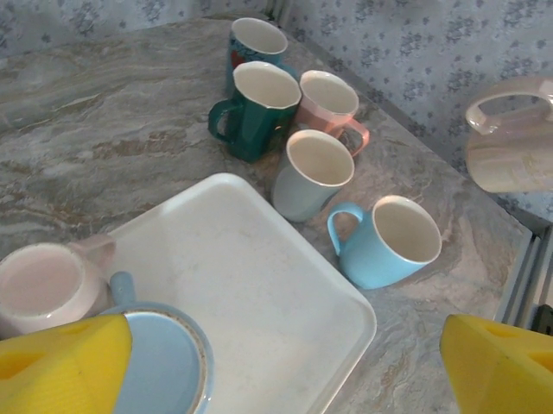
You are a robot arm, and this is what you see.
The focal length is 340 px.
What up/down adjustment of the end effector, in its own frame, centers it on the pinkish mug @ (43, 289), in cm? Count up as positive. -6.9
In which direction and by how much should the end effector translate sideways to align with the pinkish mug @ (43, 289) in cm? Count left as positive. +15.5
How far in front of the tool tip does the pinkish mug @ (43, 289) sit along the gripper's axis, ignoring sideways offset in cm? 10.2
